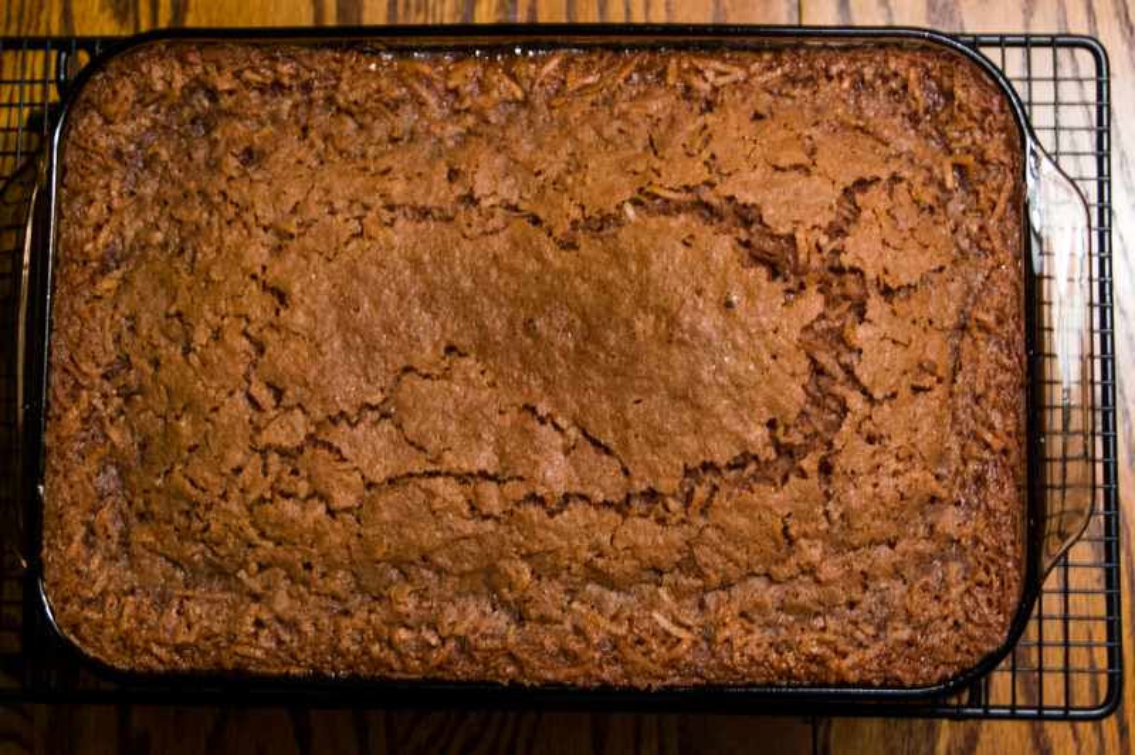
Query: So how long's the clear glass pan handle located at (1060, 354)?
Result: about 14.0 cm
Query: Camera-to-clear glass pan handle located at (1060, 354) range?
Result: about 30.5 cm
